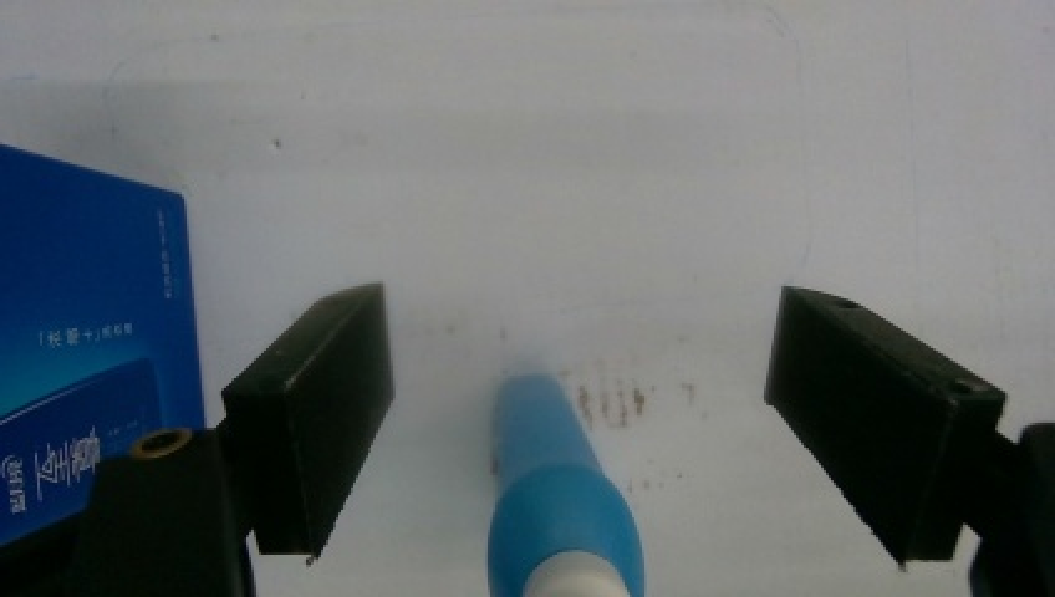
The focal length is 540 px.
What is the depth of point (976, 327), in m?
0.348
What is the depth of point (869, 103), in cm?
33.6
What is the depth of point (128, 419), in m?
0.254
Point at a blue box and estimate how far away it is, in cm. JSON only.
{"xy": [100, 374], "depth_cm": 23.8}
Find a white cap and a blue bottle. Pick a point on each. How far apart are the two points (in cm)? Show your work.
White cap: at (573, 575), depth ≈ 15.0 cm
Blue bottle: at (561, 541), depth ≈ 16.3 cm
Offset in the image plane ≈ 0.5 cm
Depth offset = 16.3 - 15.0 = 1.3 cm
Distance = √(offset in the image plane² + depth offset²) = √(0.5² + 1.3²) = 1.4 cm
